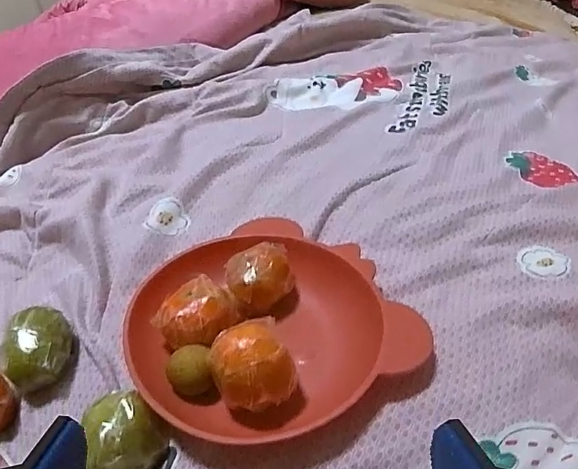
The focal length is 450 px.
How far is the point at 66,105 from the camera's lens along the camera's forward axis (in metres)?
0.473

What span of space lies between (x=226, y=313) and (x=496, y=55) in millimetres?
631

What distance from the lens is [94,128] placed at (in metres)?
0.487

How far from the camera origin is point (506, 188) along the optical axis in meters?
0.325

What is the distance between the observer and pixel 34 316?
9.25 inches

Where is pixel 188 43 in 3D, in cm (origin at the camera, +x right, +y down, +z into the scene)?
(-14.5, -29.4, 63.4)

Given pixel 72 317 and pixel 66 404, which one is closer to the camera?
pixel 66 404

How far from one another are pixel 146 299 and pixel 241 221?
0.317 feet

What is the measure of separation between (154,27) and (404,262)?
53.7 centimetres

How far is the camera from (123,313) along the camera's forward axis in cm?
26.9

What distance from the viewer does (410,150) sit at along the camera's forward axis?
384 millimetres

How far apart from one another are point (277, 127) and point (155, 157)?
0.119 metres

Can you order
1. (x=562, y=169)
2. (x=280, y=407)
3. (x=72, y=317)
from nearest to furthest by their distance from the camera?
(x=280, y=407)
(x=72, y=317)
(x=562, y=169)

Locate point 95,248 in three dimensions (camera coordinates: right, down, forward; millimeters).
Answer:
(-136, 7, 298)

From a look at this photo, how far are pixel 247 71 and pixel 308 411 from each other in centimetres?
49.6

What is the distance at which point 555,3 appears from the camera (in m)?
1.324

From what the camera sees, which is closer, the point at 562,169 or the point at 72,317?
the point at 72,317

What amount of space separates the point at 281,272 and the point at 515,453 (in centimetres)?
15.9

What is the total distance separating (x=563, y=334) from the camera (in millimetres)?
211

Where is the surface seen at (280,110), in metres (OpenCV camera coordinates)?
(-0.008, -0.136, 0.481)

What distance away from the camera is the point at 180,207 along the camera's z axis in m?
0.336

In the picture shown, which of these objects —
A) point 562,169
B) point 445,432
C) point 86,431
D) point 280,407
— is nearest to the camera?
point 445,432

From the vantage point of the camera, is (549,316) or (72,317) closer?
(549,316)
